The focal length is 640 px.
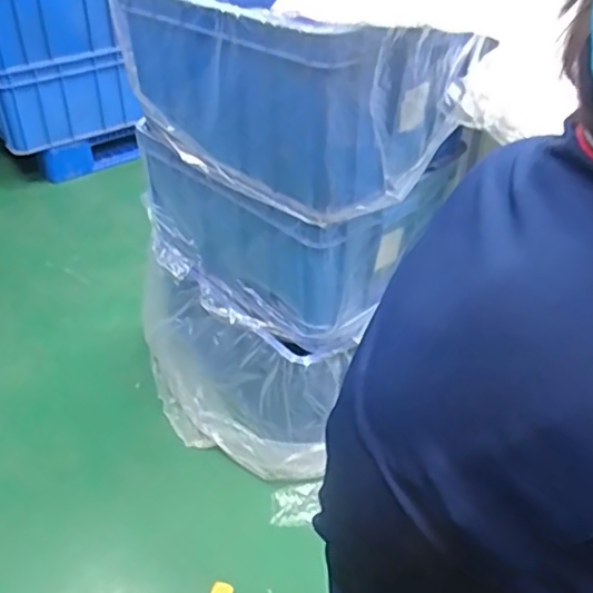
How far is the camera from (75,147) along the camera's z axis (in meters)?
2.578

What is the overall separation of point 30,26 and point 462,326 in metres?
2.484

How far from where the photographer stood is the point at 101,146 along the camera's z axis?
8.603 ft

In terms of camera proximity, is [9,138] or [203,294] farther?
[9,138]

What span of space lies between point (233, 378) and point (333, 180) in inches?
21.54

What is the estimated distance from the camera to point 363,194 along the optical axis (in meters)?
1.091

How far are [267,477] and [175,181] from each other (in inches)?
27.06

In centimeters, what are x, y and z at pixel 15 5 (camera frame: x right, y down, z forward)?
(-101.8, -105.6, 224.4)

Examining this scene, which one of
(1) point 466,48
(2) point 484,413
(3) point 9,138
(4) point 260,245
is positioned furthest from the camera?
(3) point 9,138

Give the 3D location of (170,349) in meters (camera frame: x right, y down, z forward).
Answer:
(-0.310, 0.131, 1.556)

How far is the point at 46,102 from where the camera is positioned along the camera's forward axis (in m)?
2.456

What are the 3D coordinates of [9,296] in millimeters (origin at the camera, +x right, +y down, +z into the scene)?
(-915, 0, 1984)

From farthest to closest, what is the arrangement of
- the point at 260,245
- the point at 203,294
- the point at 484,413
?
the point at 203,294, the point at 260,245, the point at 484,413

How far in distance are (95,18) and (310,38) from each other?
5.906 ft

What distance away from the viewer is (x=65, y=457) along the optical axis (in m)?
1.454

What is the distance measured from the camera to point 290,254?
1202 millimetres

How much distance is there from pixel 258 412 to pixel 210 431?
0.544 ft

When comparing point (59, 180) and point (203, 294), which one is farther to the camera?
point (59, 180)

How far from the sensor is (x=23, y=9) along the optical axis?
227.1cm

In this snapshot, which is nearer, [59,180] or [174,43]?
[174,43]

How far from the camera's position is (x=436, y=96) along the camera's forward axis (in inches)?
43.76

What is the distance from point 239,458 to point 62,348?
686 mm

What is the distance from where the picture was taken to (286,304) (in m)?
1.292
